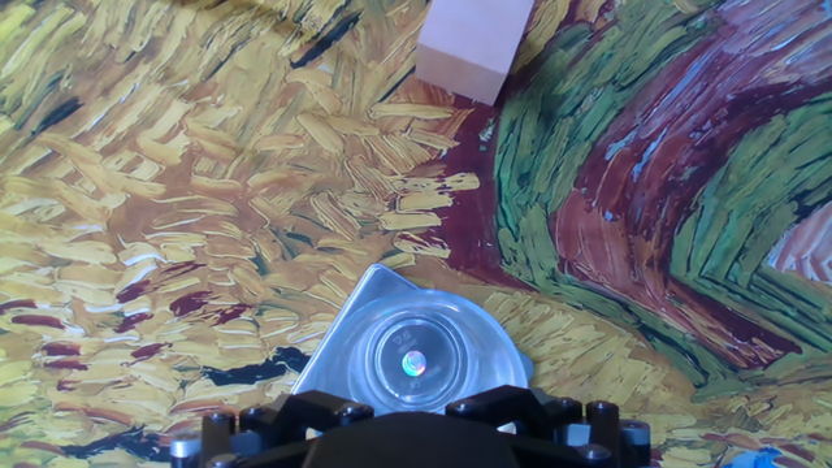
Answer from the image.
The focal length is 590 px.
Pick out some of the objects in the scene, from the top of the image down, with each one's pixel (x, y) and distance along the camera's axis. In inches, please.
1. pink wooden block: [468, 48]; 13.9 in
2. clear plastic container: [397, 345]; 15.1 in

